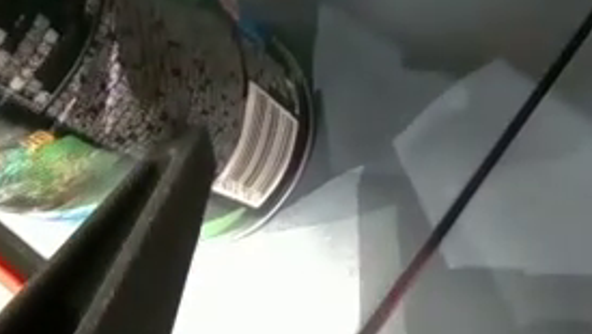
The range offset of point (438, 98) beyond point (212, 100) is 50 millimetres.
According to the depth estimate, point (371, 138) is 210 millimetres from the camera.
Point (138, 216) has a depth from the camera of 105 millimetres.
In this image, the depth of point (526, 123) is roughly 199 millimetres.
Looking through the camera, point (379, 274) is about 198 millimetres away.
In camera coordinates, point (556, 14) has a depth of 206 millimetres.
